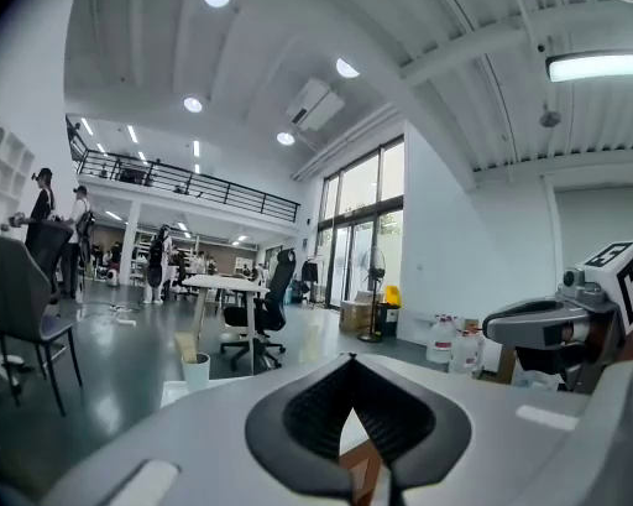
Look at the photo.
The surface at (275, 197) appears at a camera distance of 638.0 cm.
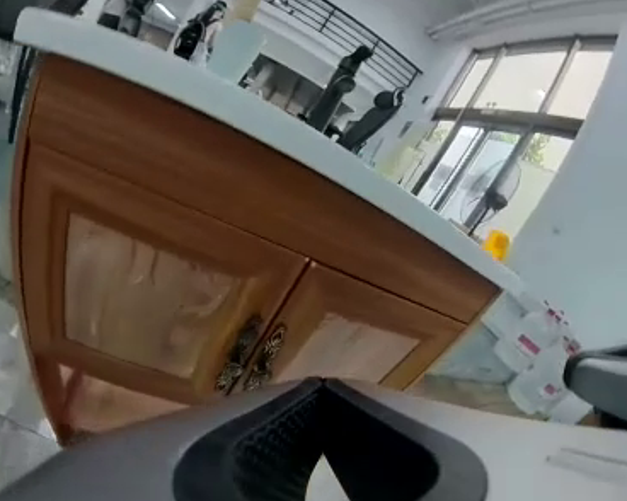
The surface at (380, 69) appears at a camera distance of 512.5 cm.
